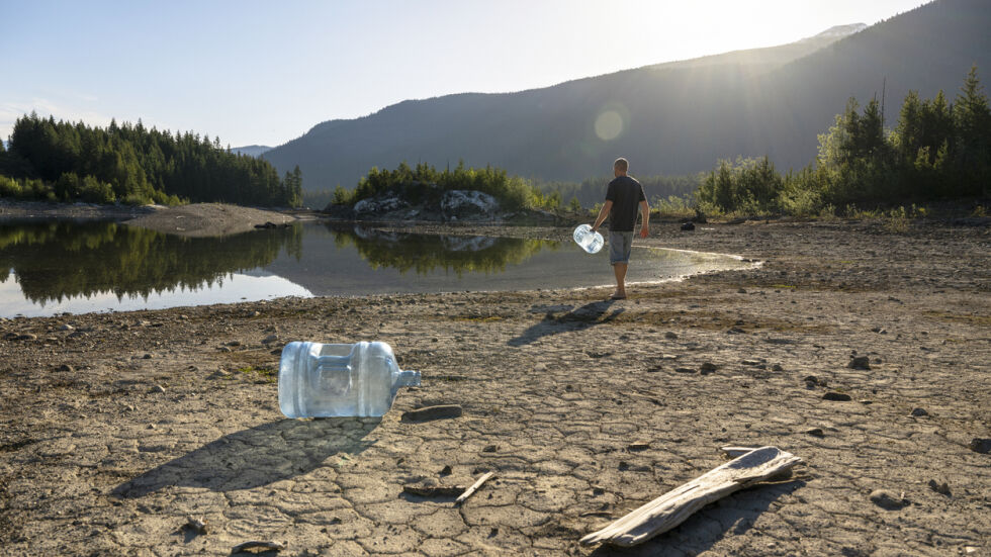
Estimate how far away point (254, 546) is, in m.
2.48
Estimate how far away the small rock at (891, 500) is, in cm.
281.6
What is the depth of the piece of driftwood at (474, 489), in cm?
301.0
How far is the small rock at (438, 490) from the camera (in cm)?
301.6
